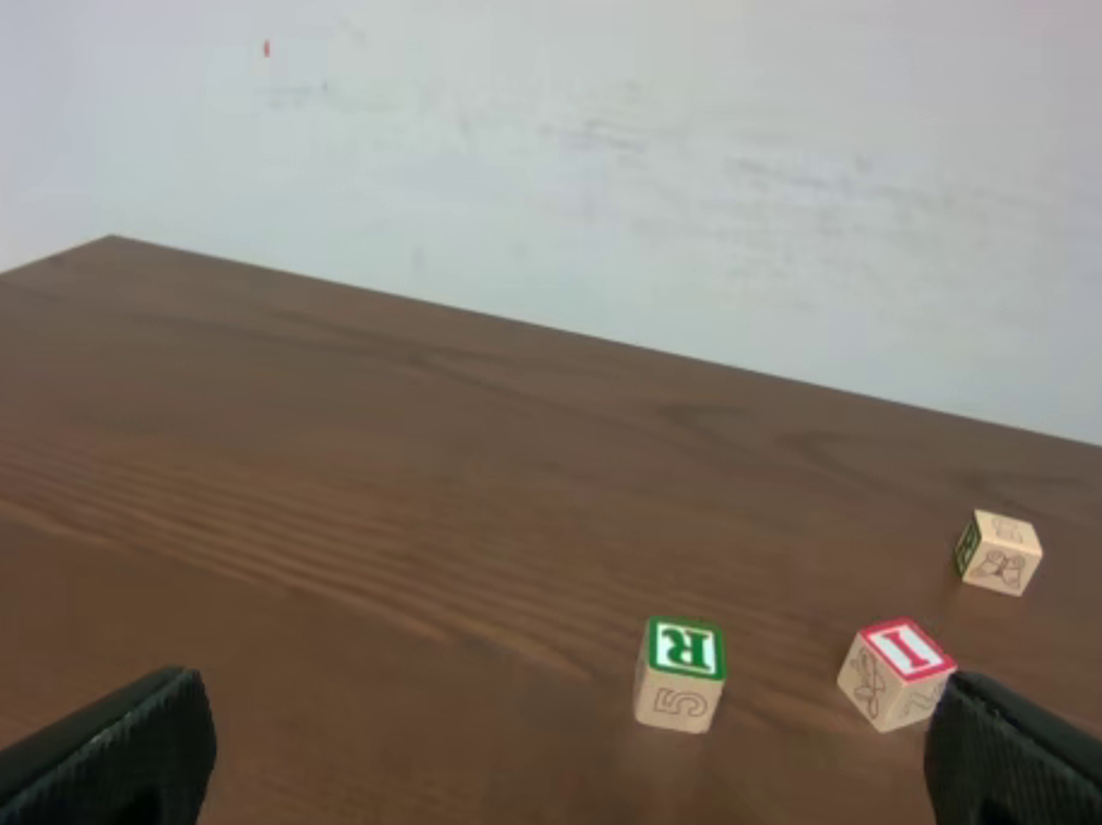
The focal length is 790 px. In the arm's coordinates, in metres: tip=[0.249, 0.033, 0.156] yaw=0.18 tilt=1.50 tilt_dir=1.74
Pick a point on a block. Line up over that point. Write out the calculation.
Block: at (684, 669)
Going straight down, the gripper lands: below the picture
Gap right in the picture: about 0.065 m
Gap up in the picture: about 0.146 m
Picture right, in the arm's axes = (cos(yaw), sin(yaw)) = (cos(0.18), sin(0.18)) = (0.984, 0.179)
Picture up, in the arm's axes = (-sin(yaw), cos(yaw)) = (-0.179, 0.984)
Move = gap right * picture right + gap up * picture up = 0.065 * (0.984, 0.179) + 0.146 * (-0.179, 0.984) = (0.038, 0.155) m
Goal = tip + move = (0.249, 0.033) + (0.038, 0.155) = (0.287, 0.188) m
Distance to move = sqrt(0.038^2 + 0.155^2) = 0.160 m
Lined up before moving (within 0.02 m)? 0.160 >= 0.02, so no
